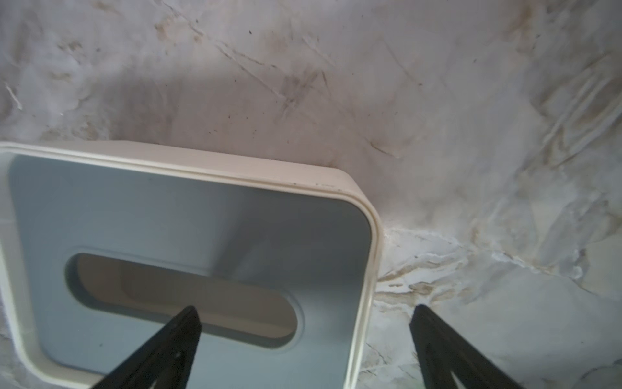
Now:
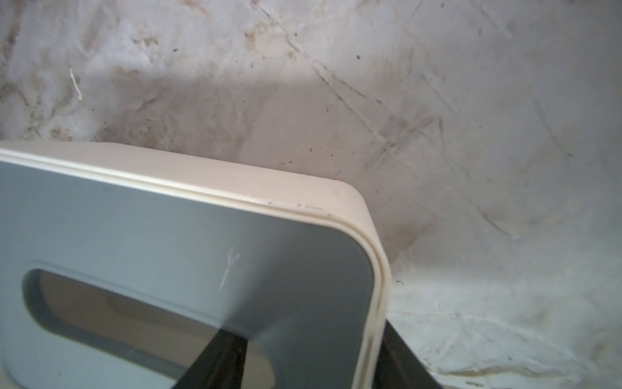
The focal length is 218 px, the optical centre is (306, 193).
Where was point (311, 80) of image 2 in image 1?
[217, 57]
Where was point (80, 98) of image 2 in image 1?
[20, 108]
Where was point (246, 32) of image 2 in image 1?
[156, 25]
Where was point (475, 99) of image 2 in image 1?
[345, 51]
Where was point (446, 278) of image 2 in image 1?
hidden
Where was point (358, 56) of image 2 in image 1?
[250, 32]
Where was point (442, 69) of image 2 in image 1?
[315, 32]
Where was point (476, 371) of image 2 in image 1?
[394, 273]
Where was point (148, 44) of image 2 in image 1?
[73, 48]
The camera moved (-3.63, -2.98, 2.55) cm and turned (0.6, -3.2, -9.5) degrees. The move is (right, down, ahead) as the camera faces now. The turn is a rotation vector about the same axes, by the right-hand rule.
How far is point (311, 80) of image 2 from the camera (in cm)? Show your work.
In image 1: (217, 57)
Lens distortion: small, but non-square pixels can throw off triangulation
Estimated depth ≈ 11.2 cm
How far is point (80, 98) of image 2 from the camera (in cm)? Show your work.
In image 1: (20, 108)
Lens distortion: small, but non-square pixels can throw off triangulation
Estimated depth ≈ 13.8 cm
